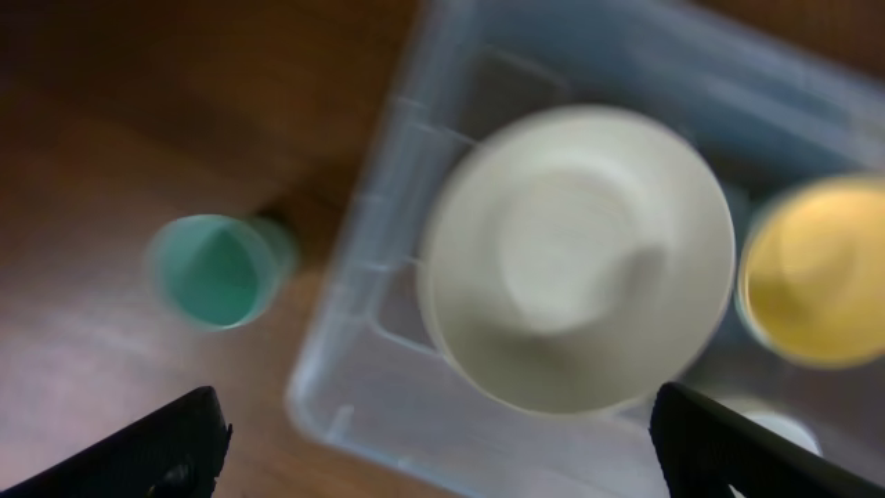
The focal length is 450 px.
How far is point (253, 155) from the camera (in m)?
0.359
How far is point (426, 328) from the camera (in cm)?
37.8
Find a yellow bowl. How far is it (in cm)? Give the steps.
Position in the image: (809, 292)
Endpoints: (810, 186), (810, 365)
Size in the image = 365 - 186 = 179 px
Physical size ≈ 11.9 cm
Depth = focal length * physical size / size in the image = 450 * 11.9 / 179 = 29.9 cm
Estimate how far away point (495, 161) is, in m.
0.285
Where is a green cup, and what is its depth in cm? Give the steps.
Position in the image: (195, 253)
Endpoints: (222, 216), (222, 328)
Size in the image = 328 - 216 = 112 px
Physical size ≈ 7.7 cm
Depth = focal length * physical size / size in the image = 450 * 7.7 / 112 = 30.9 cm
